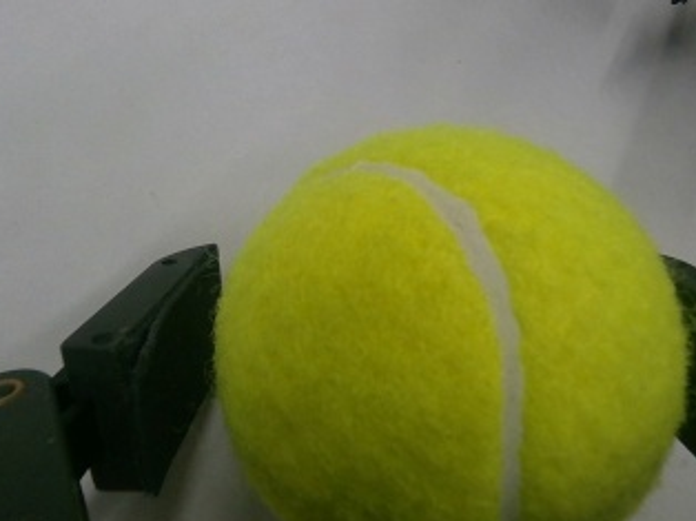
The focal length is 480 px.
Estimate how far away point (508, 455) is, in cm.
4.0
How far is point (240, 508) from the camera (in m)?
0.090
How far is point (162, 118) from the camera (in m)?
0.121
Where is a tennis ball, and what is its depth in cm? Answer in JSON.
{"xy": [453, 338], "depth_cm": 4.2}
